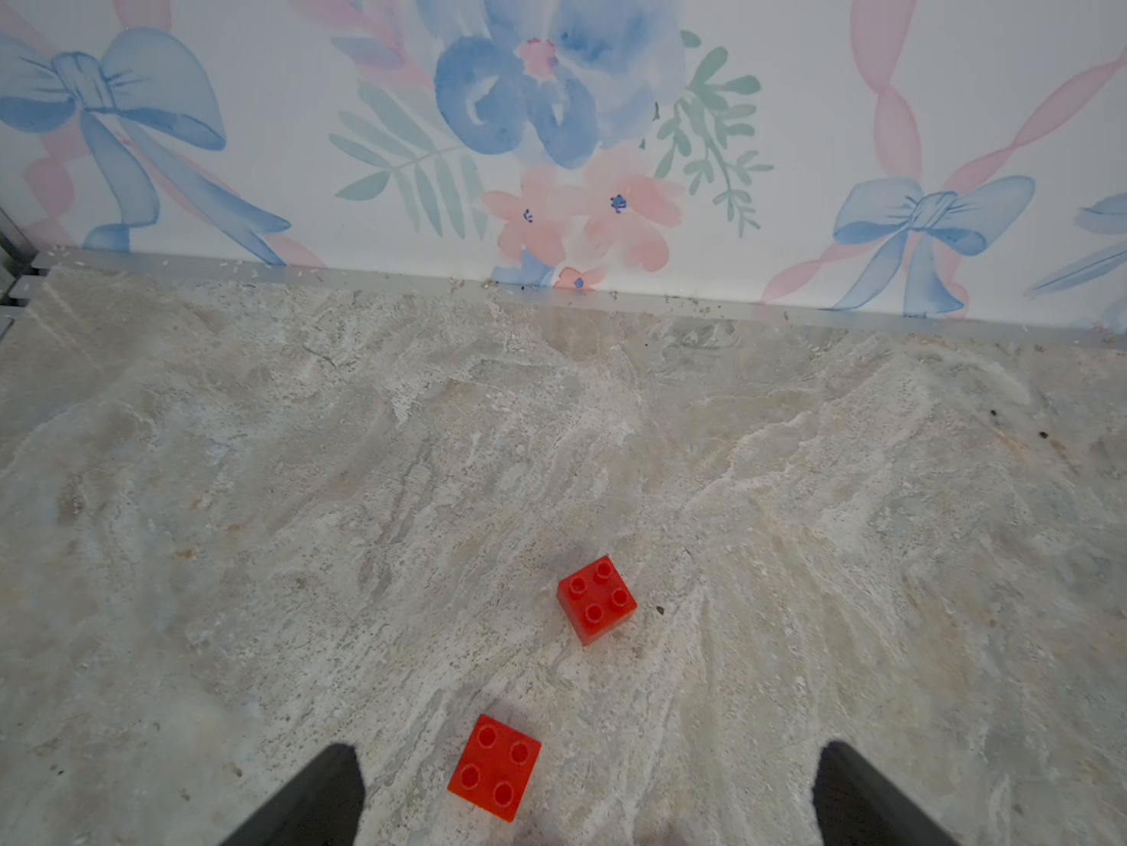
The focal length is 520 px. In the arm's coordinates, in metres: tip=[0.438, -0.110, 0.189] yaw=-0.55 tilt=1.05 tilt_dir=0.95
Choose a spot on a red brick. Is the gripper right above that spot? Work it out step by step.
Red brick: pixel (493, 766)
Where the gripper would land: (546, 802)
Error right in the picture ≈ -0.025 m
Error up in the picture ≈ 0.012 m
Picture right, in the arm's axes = (cos(yaw), sin(yaw)) = (cos(-0.55), sin(-0.55)) = (0.853, -0.523)
Picture up, in the arm's axes = (-sin(yaw), cos(yaw)) = (0.523, 0.853)
Move = error right × picture right + error up × picture up = -0.025 × (0.853, -0.523) + 0.012 × (0.523, 0.853) = (-0.015, 0.023) m
Target = tip + move = (0.438, -0.110) + (-0.015, 0.023) = (0.423, -0.087) m
Distance to move = √((-0.015)² + 0.023²) = 0.027 m
Lined up (within 0.02 m)? 0.027 ≥ 0.02, so no
